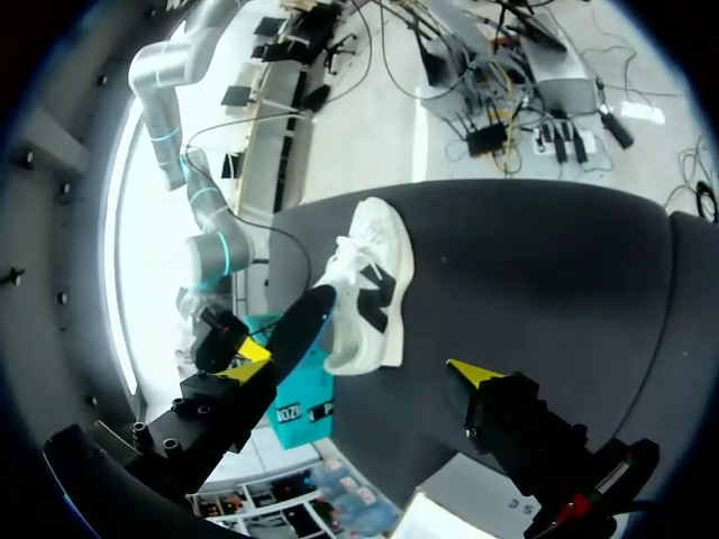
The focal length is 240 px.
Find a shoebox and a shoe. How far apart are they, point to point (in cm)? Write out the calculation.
Shoebox: at (300, 410), depth ≈ 52.1 cm
Shoe: at (371, 268), depth ≈ 34.8 cm
Offset across the image ≈ 39.1 cm
Depth offset = 52.1 − 34.8 = 17.3 cm
Straight-line distance = √(offset across the image² + depth offset²) = √(39.1² + 17.3²) = 42.8 cm
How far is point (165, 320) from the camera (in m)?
2.41
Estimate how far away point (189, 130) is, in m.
2.13
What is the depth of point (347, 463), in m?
1.99
